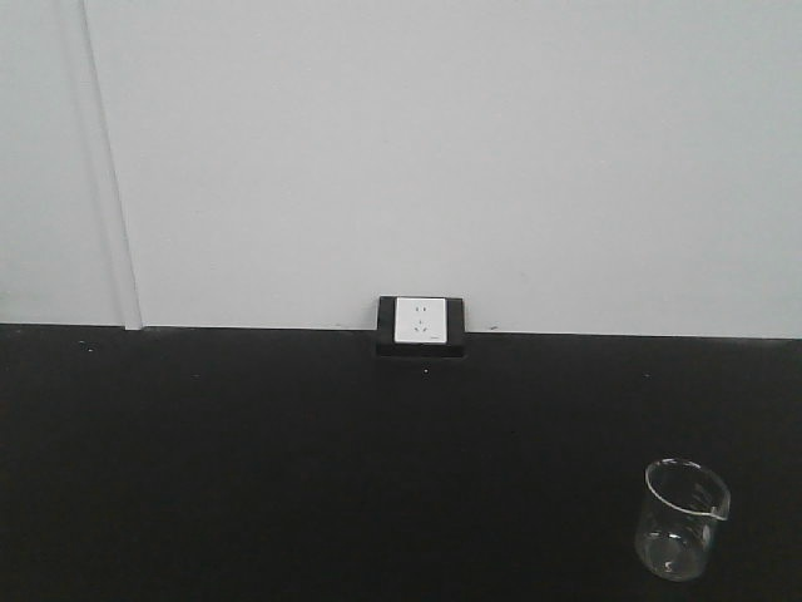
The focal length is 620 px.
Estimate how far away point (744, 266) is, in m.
1.011
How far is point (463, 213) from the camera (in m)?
0.990
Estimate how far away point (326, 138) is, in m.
0.954
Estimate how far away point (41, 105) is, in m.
0.952
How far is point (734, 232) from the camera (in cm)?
98.8
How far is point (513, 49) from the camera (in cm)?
89.6
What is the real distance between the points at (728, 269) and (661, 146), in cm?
24.2
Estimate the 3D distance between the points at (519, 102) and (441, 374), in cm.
43.3
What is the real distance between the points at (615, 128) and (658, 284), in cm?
27.7
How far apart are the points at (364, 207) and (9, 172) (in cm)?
57.7
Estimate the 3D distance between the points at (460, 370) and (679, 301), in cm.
39.7
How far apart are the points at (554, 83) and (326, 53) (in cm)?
33.8
